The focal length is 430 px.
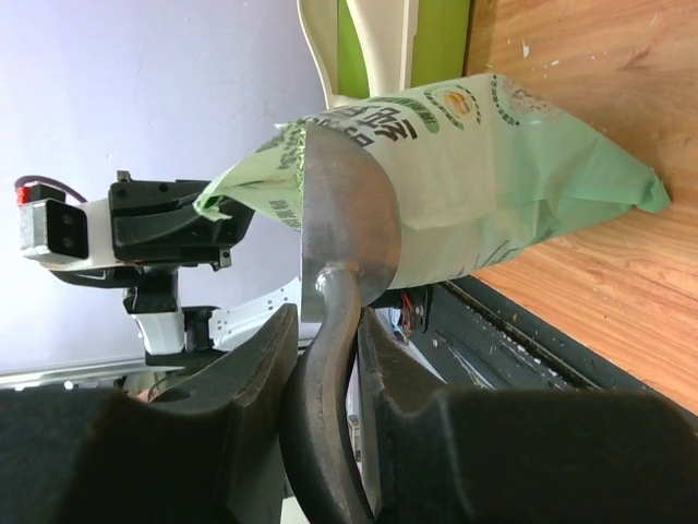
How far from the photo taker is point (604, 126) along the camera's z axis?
11.68 inches

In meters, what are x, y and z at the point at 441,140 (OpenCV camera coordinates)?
(0.041, -0.052, 0.184)

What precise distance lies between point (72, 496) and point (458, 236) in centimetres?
17.5

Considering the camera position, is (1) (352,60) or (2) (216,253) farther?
(1) (352,60)

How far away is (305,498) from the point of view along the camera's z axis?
3.17 inches

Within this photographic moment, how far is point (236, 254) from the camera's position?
2.965 ft

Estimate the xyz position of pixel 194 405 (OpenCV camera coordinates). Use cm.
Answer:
(-2.3, 2.2, 6.4)

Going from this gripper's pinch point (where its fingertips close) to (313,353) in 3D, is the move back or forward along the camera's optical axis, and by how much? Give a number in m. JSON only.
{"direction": "back", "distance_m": 0.039}

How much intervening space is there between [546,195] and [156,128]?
767 millimetres

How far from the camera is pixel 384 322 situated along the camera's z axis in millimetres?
771

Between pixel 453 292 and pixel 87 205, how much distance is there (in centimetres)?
40.3

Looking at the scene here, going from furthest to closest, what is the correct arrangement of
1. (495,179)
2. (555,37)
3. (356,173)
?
(555,37), (495,179), (356,173)

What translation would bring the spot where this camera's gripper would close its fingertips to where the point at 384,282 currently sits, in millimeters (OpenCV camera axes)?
(21, -11, 8)

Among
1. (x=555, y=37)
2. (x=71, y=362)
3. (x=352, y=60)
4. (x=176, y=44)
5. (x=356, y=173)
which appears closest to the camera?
(x=356, y=173)

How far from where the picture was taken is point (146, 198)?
1.108ft

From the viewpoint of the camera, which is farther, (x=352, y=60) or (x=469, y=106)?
(x=352, y=60)

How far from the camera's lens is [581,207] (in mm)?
234

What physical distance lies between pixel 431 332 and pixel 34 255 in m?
0.456

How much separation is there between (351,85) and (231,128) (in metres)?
0.281

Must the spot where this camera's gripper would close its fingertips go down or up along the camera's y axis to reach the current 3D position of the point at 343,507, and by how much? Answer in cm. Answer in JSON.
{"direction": "down", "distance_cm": 2.6}

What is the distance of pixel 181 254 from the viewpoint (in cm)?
36.3

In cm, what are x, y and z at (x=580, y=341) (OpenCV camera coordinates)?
(18.6, 6.5, 33.2)

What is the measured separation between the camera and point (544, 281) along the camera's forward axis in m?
0.367

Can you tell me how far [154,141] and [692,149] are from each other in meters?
0.804

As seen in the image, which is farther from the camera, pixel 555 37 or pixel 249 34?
pixel 249 34

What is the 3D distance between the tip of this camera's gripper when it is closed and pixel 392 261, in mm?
31

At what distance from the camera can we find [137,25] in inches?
28.82
